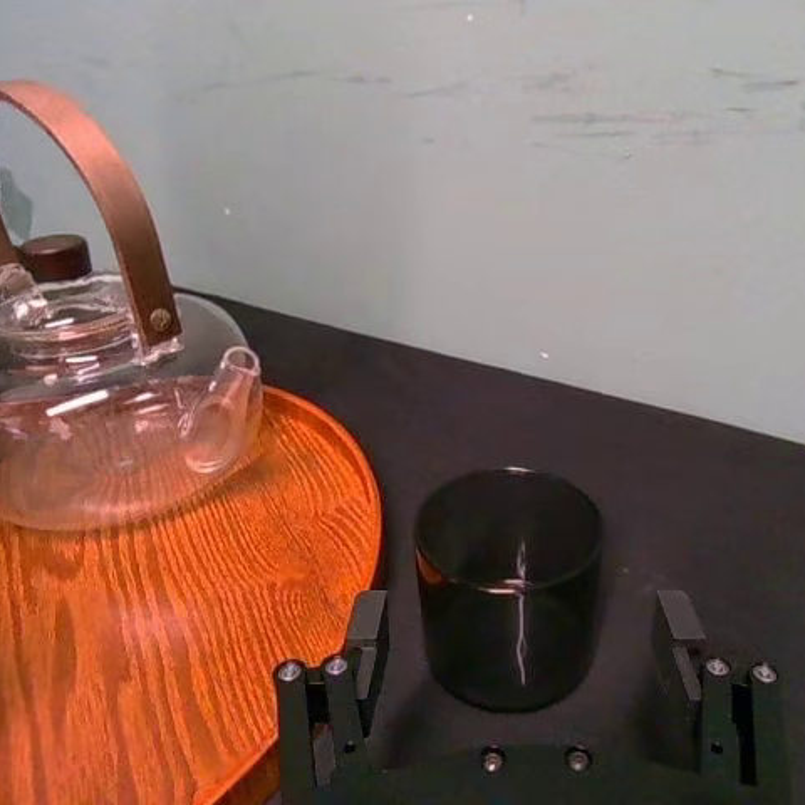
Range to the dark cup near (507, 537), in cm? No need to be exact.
26 centimetres
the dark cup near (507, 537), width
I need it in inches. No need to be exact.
2 inches
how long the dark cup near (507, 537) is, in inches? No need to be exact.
3 inches
